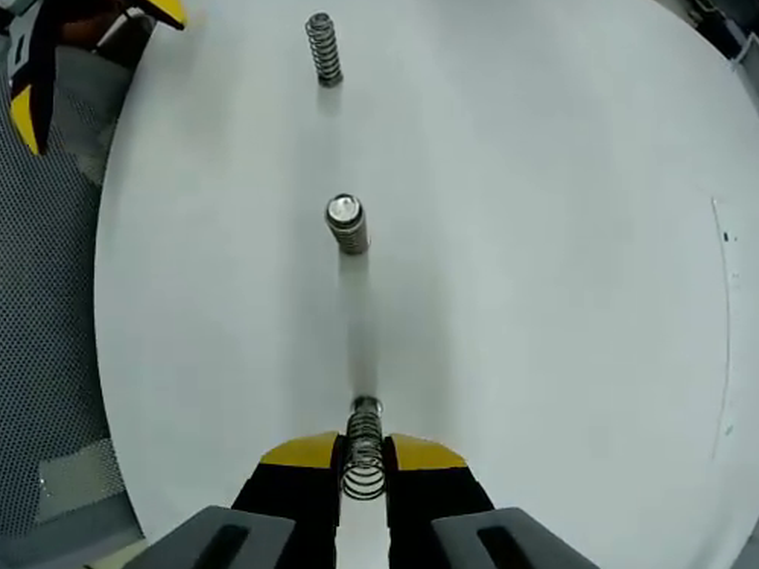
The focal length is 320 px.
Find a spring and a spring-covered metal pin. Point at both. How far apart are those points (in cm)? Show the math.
Spring: pixel (320, 28), depth ≈ 12.9 cm
Spring-covered metal pin: pixel (342, 213), depth ≈ 11.7 cm
Difference across the image ≈ 11.6 cm
Depth difference = 12.9 - 11.7 = 1.2 cm
Distance = √(difference across the image² + depth difference²) = √(11.6² + 1.2²) = 11.7 cm
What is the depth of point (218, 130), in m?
0.184
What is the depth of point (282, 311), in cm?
17.3
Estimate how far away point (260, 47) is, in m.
0.188
